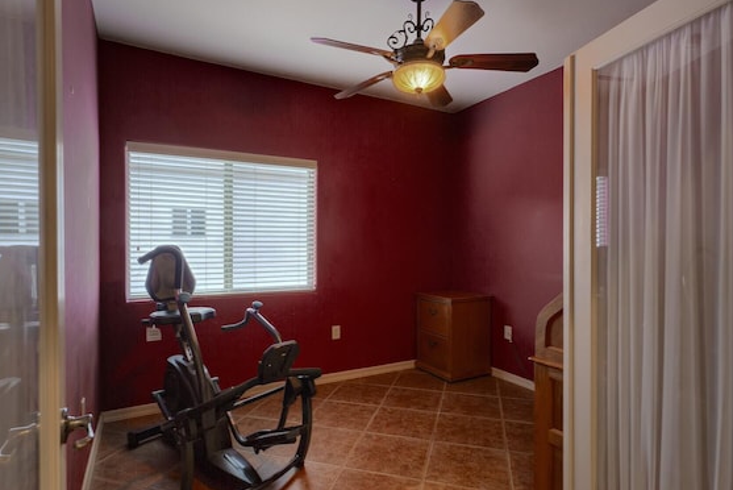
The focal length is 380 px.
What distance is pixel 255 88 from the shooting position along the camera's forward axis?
10.6 feet

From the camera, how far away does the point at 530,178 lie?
3.40m

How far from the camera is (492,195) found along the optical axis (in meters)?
3.79

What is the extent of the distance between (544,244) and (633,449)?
227cm

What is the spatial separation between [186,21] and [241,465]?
2716mm

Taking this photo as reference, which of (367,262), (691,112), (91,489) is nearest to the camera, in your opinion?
(691,112)

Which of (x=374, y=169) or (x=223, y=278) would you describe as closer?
(x=223, y=278)

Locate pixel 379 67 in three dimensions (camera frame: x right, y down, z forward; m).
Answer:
(0.11, -1.44, 3.12)

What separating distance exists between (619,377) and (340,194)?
275 cm

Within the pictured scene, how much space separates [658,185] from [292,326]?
2.86 meters

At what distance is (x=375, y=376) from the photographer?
3.73 metres

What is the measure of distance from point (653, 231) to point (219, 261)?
2.86 meters

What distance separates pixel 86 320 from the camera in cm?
205

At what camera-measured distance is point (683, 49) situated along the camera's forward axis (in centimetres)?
107

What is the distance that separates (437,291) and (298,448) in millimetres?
2294

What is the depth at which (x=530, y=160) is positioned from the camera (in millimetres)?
3400

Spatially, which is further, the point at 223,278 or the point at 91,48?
the point at 223,278

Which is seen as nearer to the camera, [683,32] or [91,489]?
[683,32]

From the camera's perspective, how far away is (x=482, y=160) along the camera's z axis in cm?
390

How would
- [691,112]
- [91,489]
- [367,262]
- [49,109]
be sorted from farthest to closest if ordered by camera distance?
[367,262], [91,489], [691,112], [49,109]

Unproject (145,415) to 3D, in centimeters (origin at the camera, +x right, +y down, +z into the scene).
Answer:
(-163, 126, 283)

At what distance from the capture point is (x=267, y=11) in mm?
2389

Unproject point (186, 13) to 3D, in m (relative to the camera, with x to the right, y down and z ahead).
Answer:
(-1.14, -1.46, 2.43)
